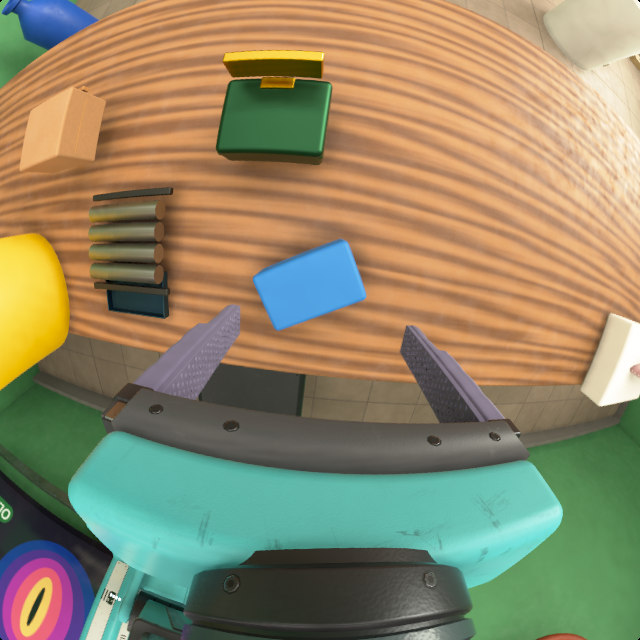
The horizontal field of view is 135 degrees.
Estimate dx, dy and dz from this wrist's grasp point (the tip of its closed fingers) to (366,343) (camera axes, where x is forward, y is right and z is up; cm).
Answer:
(32.6, 9.0, -3.9)

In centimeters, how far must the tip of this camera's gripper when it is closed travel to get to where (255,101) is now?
34.5

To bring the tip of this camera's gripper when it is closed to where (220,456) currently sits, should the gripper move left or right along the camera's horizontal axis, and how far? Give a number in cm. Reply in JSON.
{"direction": "left", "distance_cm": 2.7}

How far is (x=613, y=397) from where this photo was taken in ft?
1.573

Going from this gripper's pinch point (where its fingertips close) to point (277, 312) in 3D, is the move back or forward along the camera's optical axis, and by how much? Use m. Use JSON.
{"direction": "forward", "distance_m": 0.220}

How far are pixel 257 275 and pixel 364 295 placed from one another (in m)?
0.170

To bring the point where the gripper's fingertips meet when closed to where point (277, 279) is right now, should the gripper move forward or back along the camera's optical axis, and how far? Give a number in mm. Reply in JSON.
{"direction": "forward", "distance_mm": 202}

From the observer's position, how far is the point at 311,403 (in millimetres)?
1445

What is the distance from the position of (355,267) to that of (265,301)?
0.491ft

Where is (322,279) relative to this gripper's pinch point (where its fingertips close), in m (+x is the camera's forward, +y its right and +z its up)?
(0.202, 0.002, 0.069)

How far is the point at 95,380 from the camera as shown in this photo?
56.44 inches

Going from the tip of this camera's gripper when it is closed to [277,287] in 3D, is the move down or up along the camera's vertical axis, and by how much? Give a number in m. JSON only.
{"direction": "up", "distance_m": 0.058}

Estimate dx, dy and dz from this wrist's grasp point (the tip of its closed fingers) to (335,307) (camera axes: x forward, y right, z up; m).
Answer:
(0.217, 0.022, 0.027)

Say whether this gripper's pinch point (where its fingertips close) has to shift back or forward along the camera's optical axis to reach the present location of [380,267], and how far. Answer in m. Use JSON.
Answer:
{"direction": "forward", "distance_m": 0.275}

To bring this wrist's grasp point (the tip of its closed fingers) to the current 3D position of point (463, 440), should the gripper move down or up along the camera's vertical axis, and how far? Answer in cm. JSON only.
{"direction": "down", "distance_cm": 3.0}

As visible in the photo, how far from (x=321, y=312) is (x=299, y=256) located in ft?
0.309

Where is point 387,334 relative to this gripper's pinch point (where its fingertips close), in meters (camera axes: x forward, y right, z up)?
(0.319, 0.132, -0.021)

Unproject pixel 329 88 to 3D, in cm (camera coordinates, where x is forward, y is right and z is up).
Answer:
(29.0, 1.4, 33.1)

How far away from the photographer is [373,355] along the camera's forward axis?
54.3 centimetres

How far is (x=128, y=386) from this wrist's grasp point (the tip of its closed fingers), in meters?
0.146
